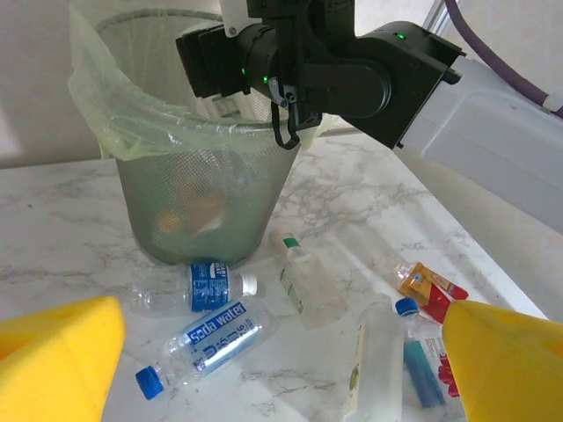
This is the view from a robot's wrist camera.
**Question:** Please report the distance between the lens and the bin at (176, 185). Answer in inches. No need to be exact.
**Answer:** The bin at (176, 185) has a depth from the camera of 14 inches.

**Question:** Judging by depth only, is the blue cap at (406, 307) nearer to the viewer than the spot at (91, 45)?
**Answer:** no

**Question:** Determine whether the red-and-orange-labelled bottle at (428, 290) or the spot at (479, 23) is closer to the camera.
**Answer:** Comparing how far the red-and-orange-labelled bottle at (428, 290) and the spot at (479, 23) are from the camera, the nearer is the red-and-orange-labelled bottle at (428, 290).

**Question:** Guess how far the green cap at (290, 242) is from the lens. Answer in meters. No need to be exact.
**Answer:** The green cap at (290, 242) has a depth from the camera of 0.54 meters.

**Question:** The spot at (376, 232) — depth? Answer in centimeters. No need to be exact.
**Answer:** Along the camera's viewing axis, the spot at (376, 232) is 66 centimeters out.

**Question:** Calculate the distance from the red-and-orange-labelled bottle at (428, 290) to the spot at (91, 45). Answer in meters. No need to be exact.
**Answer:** From the red-and-orange-labelled bottle at (428, 290) to the spot at (91, 45) it is 0.54 meters.

